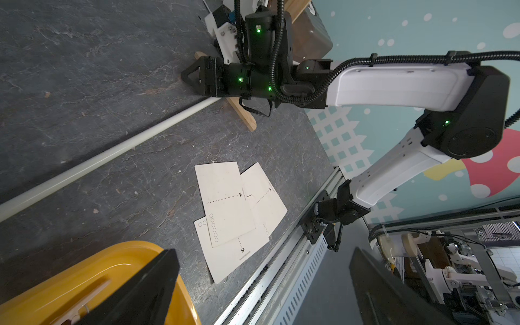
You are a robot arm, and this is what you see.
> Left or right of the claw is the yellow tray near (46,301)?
left
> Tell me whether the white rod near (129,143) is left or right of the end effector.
left
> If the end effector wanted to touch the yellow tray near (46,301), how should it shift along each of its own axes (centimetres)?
19.4 left; 9.4 down; 2.9 forward
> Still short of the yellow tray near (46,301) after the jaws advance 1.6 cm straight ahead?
Yes.
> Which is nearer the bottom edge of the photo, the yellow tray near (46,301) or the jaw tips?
The yellow tray near (46,301).
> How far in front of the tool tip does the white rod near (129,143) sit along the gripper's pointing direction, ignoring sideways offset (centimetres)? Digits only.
19.1
